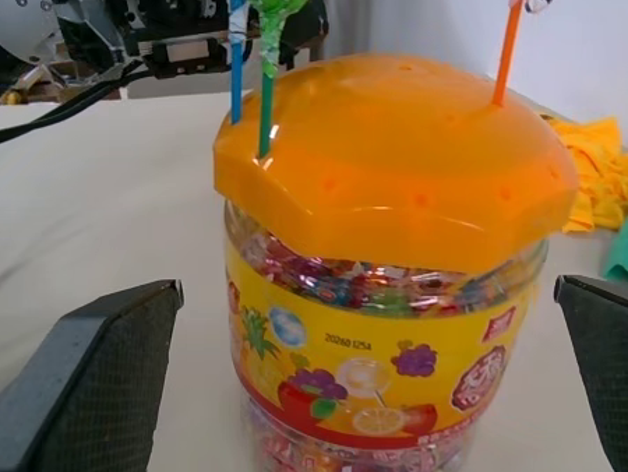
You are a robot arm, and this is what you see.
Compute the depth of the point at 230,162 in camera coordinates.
About 177 mm
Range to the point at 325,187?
About 158 mm
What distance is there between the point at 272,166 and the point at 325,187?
About 19 mm
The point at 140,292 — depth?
About 93 mm
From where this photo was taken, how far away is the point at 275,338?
About 197 mm
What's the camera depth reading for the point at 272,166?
About 166 mm
